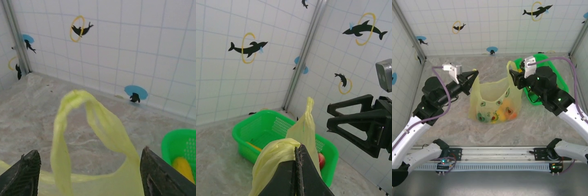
Query: How far ahead along the tool axis is the green tray at column 195, row 135 from the TCP in centimeters?
Result: 27.3 centimeters.
Query: Find the left/right offset of the green tray at column 195, row 135 relative to the tips of the gripper. Measure in centimeters.
Result: 25.6 centimeters to the right.
